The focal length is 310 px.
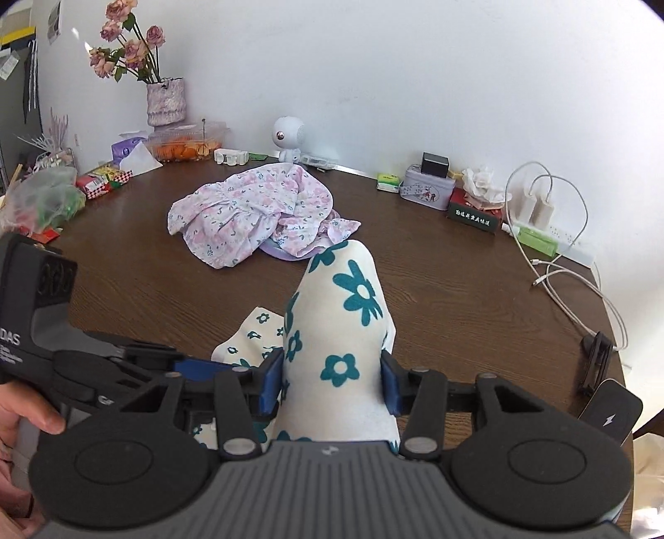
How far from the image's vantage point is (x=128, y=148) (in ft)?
2.380

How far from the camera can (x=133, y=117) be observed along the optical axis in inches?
40.77

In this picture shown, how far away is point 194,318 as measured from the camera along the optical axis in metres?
0.333

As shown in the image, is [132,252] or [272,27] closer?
[132,252]

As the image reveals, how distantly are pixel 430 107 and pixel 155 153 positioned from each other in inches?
29.79

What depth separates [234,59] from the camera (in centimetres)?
68.4

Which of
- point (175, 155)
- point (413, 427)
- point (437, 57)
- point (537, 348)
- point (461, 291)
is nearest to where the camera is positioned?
point (413, 427)

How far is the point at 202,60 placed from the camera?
723 mm

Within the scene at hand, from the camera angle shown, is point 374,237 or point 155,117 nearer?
point 374,237

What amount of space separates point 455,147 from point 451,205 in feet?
0.474

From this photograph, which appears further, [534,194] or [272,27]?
[272,27]

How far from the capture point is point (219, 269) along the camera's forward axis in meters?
0.406

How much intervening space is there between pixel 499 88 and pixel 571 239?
0.348 m

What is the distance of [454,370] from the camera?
0.991 feet

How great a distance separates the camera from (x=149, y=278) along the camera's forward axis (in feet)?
1.245

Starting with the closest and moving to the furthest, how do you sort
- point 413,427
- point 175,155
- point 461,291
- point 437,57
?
1. point 413,427
2. point 461,291
3. point 437,57
4. point 175,155

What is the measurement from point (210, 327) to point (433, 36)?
0.670 meters

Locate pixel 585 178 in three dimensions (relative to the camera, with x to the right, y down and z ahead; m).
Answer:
(0.536, -0.216, 0.463)

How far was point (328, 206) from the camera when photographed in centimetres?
49.5

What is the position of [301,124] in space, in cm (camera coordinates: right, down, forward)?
(-6.8, -36.2, 65.0)

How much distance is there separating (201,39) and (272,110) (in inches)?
15.03

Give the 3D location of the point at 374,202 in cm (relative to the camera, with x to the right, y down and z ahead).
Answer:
(8.5, -15.7, 60.5)

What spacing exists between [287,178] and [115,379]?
1.527 feet
